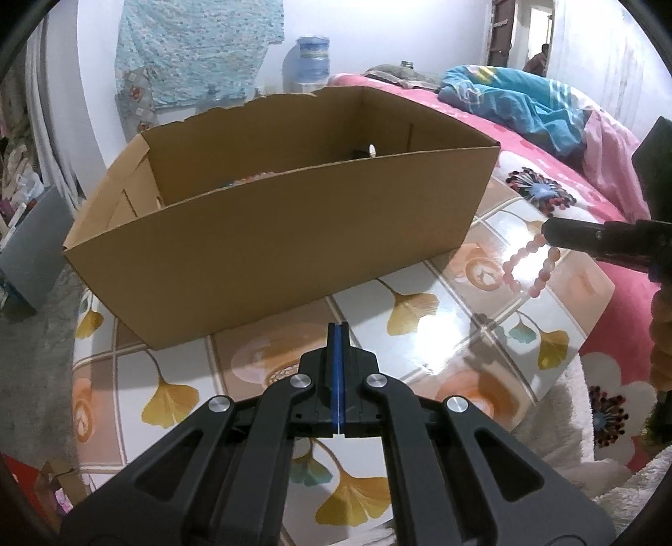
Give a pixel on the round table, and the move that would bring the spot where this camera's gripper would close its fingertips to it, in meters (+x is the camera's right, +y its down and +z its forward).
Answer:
[420, 319], offset (0.063, 0.005, 0.057)

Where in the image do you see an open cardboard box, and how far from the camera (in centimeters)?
(277, 235), 13.3 centimeters

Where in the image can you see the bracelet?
(531, 269)

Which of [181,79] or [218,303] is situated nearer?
[218,303]

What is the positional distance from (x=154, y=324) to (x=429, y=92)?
3.147 feet

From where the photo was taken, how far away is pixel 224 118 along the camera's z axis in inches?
9.64

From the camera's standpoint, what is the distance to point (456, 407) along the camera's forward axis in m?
0.06

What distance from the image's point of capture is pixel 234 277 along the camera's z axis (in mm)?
142

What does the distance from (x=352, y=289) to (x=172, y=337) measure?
0.15 metres

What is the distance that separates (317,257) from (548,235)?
150 millimetres

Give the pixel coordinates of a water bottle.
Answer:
(311,63)

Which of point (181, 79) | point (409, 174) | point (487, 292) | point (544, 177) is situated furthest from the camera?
point (181, 79)

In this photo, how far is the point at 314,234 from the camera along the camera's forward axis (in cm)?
14.4

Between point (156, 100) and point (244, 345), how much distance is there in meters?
2.19

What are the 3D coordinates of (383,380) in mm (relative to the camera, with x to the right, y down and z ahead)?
(15, 37, 77)

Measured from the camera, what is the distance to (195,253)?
11.7 cm

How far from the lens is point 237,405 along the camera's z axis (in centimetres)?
6.8

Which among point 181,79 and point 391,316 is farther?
point 181,79

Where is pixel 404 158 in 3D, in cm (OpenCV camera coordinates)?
(3.5, -5.9, 12.7)

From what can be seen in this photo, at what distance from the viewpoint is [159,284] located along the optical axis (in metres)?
0.12

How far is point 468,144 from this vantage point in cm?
18.5
